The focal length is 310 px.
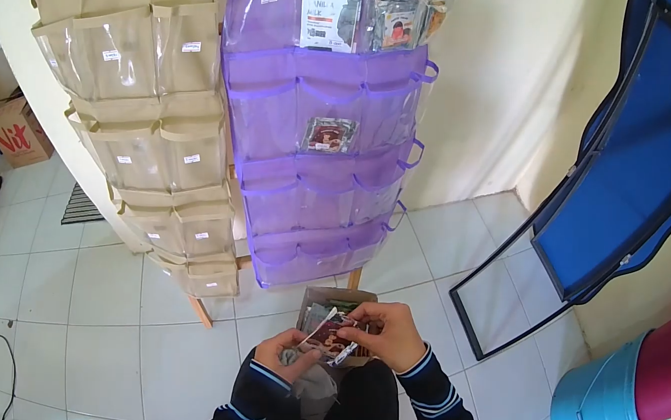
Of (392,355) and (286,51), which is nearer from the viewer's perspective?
(392,355)

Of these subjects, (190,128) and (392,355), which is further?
(190,128)

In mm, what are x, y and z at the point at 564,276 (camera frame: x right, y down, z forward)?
(1040, 308, 1084)

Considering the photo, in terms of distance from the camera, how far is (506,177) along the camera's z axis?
3.541 ft

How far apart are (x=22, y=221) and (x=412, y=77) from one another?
156.5 centimetres

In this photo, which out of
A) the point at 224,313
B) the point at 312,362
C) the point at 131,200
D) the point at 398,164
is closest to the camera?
the point at 312,362

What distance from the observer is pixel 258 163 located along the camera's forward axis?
480 millimetres

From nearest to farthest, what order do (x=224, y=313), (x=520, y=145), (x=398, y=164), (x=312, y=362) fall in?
1. (x=312, y=362)
2. (x=398, y=164)
3. (x=224, y=313)
4. (x=520, y=145)

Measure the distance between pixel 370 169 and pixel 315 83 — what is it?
19.8 cm

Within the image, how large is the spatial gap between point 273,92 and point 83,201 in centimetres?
110.3

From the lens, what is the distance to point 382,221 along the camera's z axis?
0.673m

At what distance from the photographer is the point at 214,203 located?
48.3cm

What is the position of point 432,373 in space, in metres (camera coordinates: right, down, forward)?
(0.115, 0.187, 0.306)

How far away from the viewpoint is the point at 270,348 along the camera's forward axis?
338mm

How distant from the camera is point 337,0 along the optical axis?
1.006ft

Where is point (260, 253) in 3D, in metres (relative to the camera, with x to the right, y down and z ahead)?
(-0.149, 0.089, 0.603)

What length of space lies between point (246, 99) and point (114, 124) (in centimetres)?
19.2

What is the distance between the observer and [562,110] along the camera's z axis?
827 millimetres

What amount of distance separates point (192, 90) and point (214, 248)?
303 millimetres

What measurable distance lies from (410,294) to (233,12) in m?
0.834

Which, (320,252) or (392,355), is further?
(320,252)

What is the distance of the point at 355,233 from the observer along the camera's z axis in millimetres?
648

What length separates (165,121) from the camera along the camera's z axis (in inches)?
13.64
